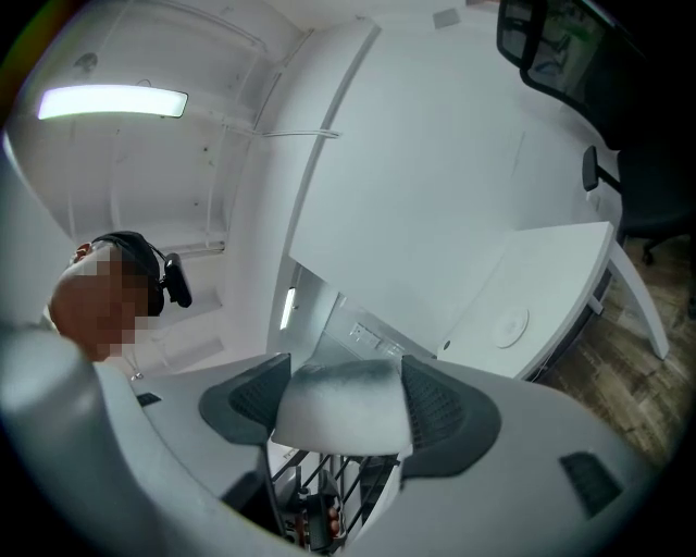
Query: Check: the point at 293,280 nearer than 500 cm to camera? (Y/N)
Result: Y
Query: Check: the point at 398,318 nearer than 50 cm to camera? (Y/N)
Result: N
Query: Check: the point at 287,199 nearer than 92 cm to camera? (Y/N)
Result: N
